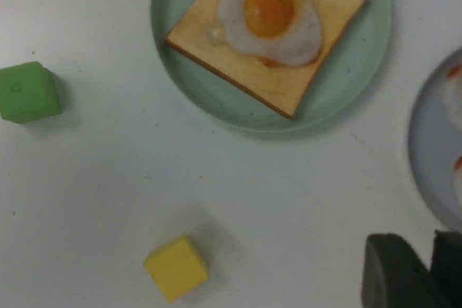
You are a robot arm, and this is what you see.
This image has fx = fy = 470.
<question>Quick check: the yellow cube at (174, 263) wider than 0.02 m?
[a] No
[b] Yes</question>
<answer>b</answer>
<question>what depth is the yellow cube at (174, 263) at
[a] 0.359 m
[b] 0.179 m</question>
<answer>a</answer>
